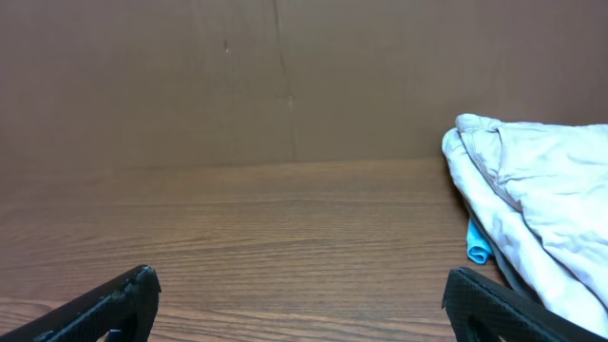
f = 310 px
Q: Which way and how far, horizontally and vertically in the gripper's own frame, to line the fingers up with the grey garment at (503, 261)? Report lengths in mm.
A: 202 mm right; 140 mm down
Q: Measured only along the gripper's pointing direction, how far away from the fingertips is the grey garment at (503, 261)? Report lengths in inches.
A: 6.7 in
